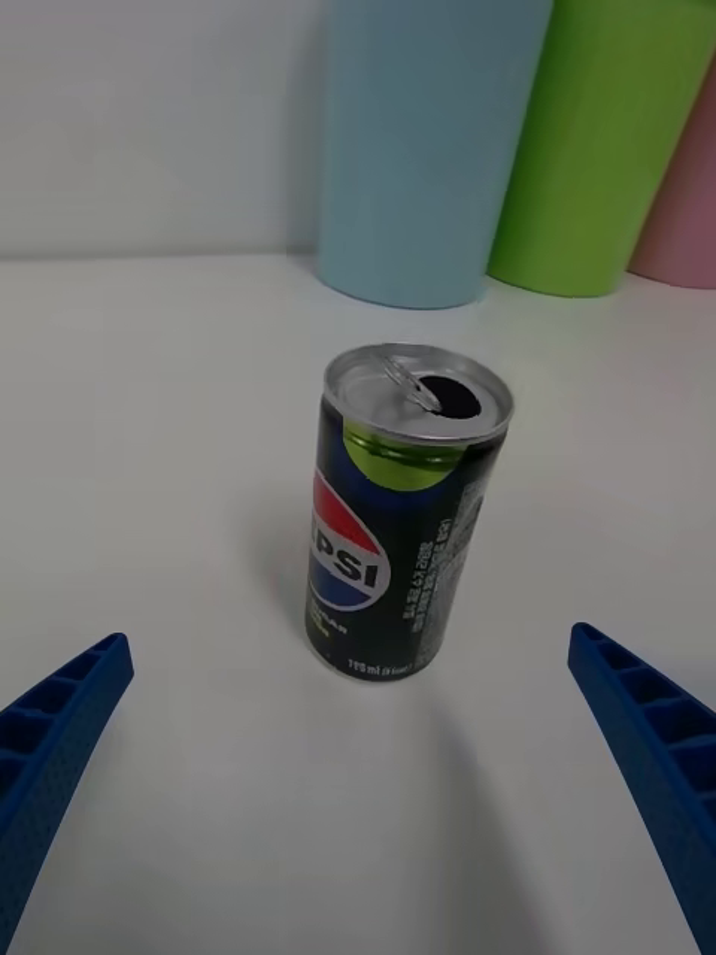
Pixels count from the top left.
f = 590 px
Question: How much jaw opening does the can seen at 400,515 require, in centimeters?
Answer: Around 5.0 cm across.

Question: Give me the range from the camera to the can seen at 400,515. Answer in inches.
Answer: It's roughly 6.0 in from the lens.

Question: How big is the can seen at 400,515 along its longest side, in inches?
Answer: About 4.3 in, I think.

